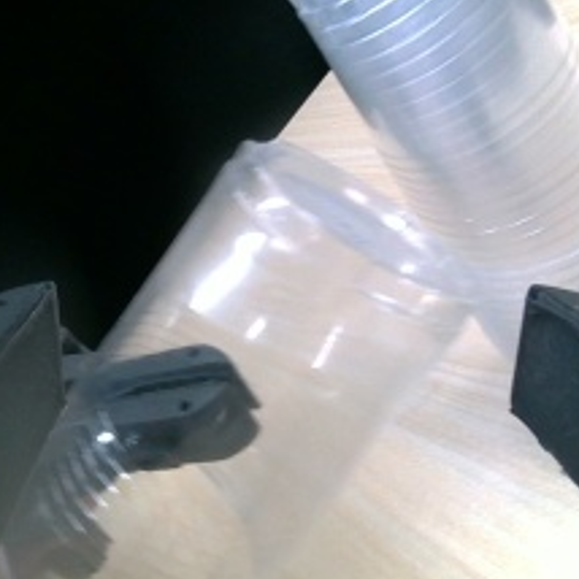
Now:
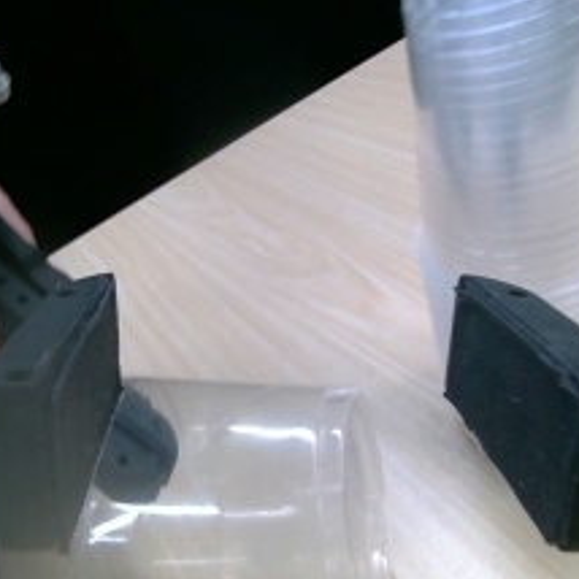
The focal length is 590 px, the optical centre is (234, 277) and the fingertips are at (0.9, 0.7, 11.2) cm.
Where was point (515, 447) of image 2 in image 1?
out of view
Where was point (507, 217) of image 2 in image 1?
[501, 183]
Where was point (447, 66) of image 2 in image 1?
[367, 53]
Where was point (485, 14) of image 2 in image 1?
out of view
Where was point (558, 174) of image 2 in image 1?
[537, 116]
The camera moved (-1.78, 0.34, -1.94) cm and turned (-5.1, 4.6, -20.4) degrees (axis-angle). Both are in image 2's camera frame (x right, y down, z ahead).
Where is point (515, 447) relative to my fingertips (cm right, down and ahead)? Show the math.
Same point in image 1: out of view, so can't triangulate
Depth ≈ 8.6 cm
Right of the camera = (x - centre x) · depth / focal length = (515 - 234) · 8.6 / 590 = 4.1 cm
Down from the camera = (y - centre y) · depth / focal length = (447 - 277) · 8.6 / 590 = 2.5 cm
From the fingertips = (right, down, depth) - fingertips = (4.1, 2.5, 8.6) - (0.9, 0.7, 11.2) = (3.2, 1.8, -2.6) cm
Between the fingers? maybe
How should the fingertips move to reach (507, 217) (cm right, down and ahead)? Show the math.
Same point in image 1: (501, 183)
Lens distortion: small
With the camera's turn undone = (501, 183) rotated by (5.1, -4.6, 20.4) degrees = (474, 223)
Shift in x = 474 - 507 = -33 px
Pixels from centre = 474 - 234 = 240 px
Depth = (focal length · move right - pixels from centre · move ahead) / shift = (590 · (-1.78) - 240 · (-1.94)) / (-33) = (-1050.2 - (-465.6)) / (-33) = -584.6 / (-33) = 17.7 cm
Right of the camera = (x - centre x) · depth / focal length = (507 - 234) · 17.7 / 590 = 8.2 cm
Down from the camera = (y - centre y) · depth / focal length = (217 - 277) · 17.7 / 590 = -1.8 cm
From the fingertips = (right, down, depth) - fingertips = (8.2, -1.8, 17.7) - (0.9, 0.7, 11.2) = (7.3, -2.5, 6.5) cm
Between the fingers? no
